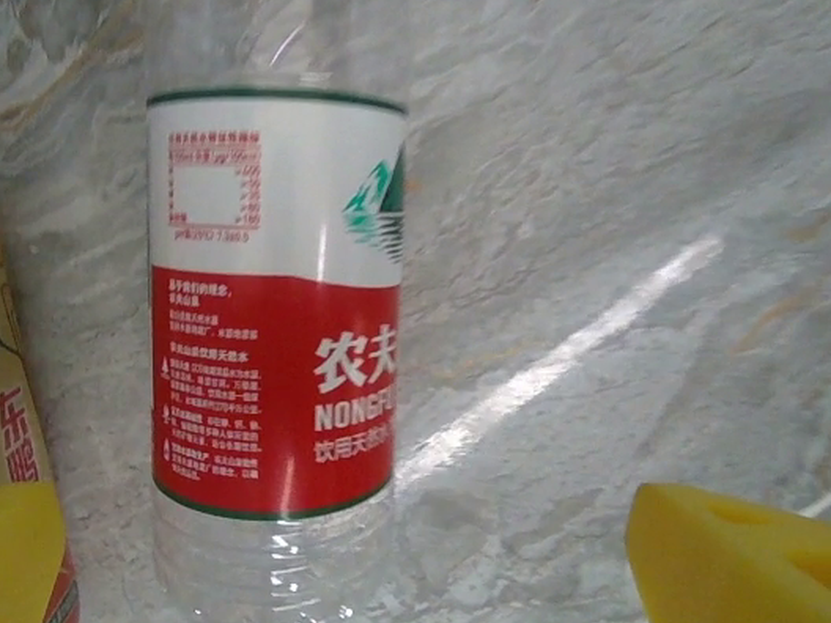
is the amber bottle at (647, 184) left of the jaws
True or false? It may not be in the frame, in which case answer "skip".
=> skip
